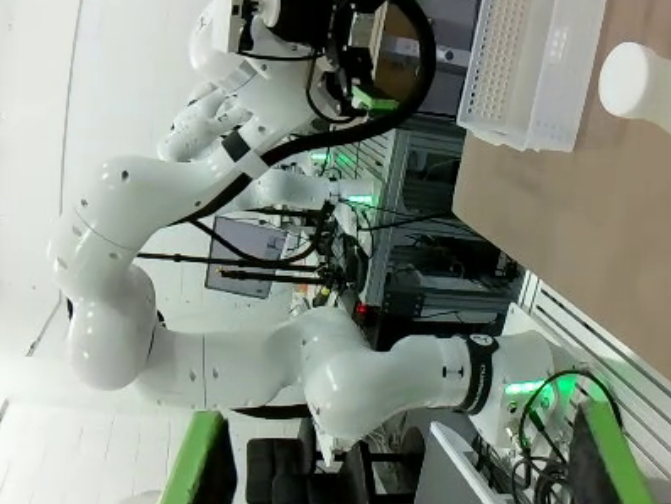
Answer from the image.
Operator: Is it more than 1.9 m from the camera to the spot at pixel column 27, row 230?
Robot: yes
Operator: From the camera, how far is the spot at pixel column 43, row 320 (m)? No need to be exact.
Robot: 4.51 m
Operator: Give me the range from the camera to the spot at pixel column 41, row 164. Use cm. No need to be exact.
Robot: 441 cm
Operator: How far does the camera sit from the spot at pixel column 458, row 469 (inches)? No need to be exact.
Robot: 42 in
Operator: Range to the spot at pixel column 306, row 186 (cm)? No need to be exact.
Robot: 202 cm
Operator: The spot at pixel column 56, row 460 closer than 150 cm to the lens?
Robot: no
